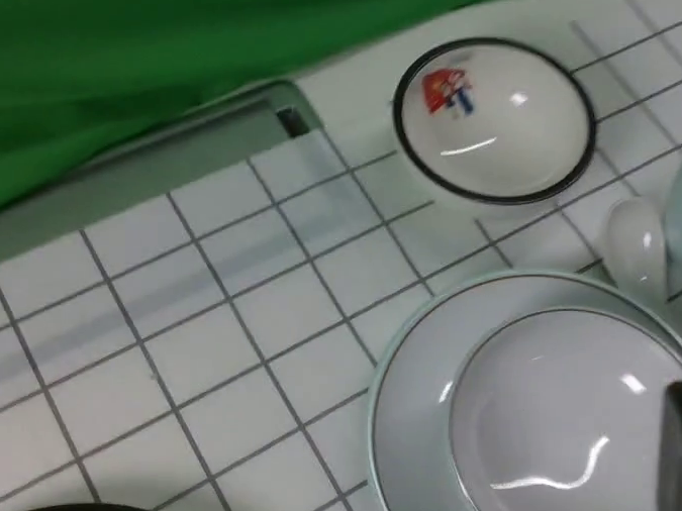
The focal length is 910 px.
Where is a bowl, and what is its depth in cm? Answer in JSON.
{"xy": [495, 123], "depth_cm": 53.5}
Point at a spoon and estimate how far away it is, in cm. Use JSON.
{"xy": [635, 224], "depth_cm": 50.6}
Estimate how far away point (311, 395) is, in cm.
45.3
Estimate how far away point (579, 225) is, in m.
0.525
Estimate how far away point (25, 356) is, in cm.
44.1
